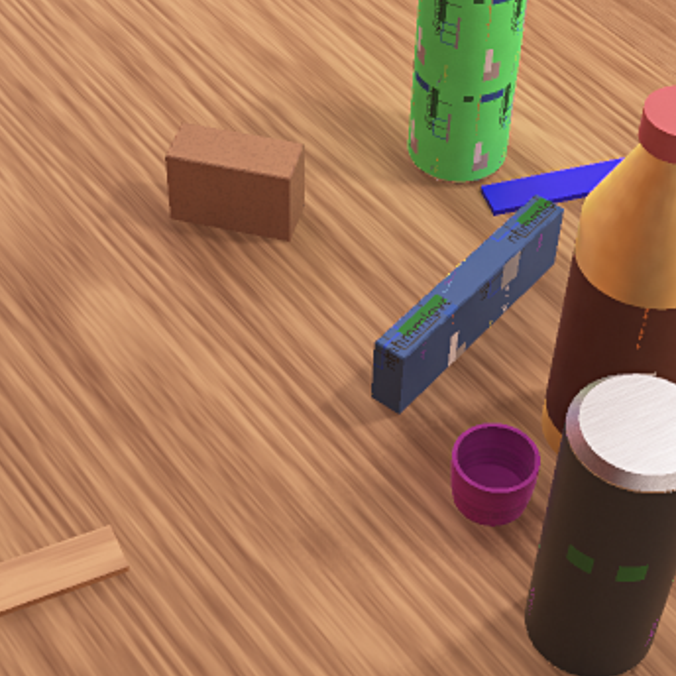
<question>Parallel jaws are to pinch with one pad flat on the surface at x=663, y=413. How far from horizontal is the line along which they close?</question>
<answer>90°</answer>
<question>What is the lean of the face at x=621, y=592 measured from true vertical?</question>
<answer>0°</answer>
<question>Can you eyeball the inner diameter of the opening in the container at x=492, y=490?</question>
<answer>1.3 inches</answer>
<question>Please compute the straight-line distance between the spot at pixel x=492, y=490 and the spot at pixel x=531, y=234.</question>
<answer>5.8 inches</answer>
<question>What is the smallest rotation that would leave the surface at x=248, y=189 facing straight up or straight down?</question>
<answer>90°</answer>
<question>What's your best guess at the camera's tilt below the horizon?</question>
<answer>48°</answer>
